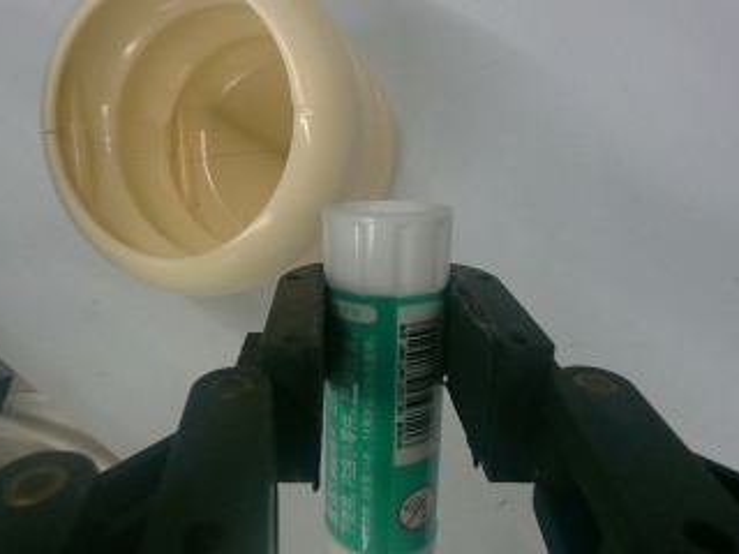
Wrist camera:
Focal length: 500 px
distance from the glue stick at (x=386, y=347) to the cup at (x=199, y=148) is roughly 18.0 centimetres
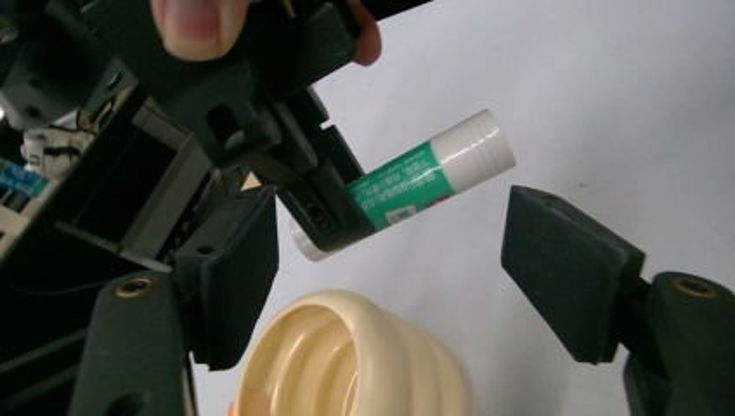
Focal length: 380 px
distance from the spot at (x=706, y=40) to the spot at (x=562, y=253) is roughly 27.2 centimetres
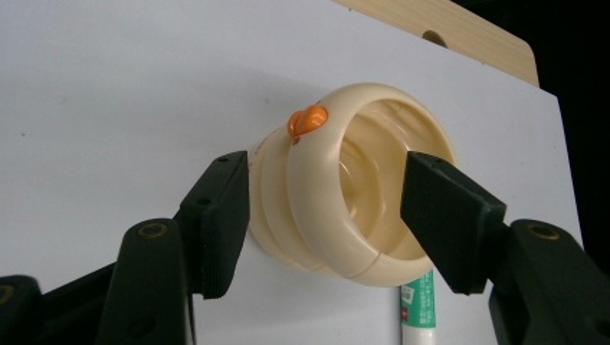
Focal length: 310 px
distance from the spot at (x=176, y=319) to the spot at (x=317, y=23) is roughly 26.6 centimetres
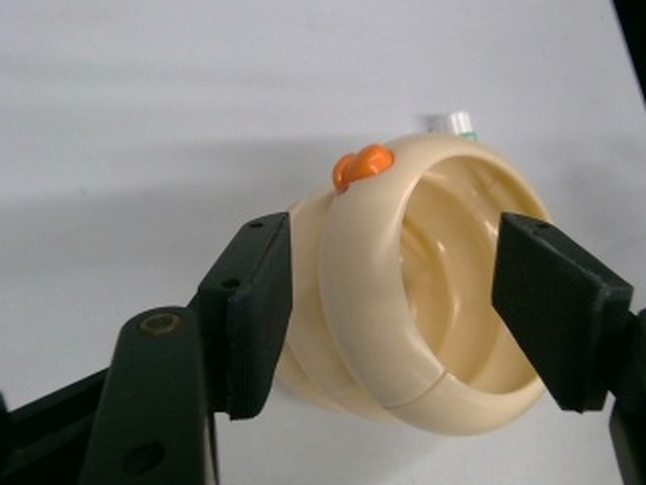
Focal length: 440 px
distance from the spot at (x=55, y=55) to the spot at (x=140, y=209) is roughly 6.9 centimetres
